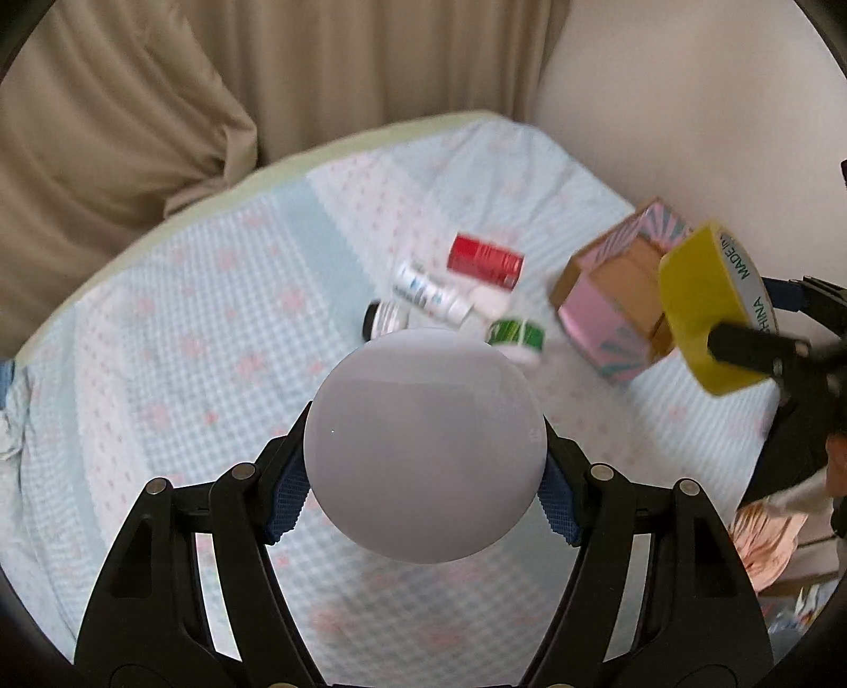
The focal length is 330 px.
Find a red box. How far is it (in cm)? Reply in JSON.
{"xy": [492, 263], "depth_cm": 43.0}
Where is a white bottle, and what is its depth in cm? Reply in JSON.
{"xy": [419, 287], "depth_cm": 40.7}
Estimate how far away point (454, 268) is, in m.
0.458
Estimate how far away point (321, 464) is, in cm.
7.6
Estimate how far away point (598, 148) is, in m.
0.725
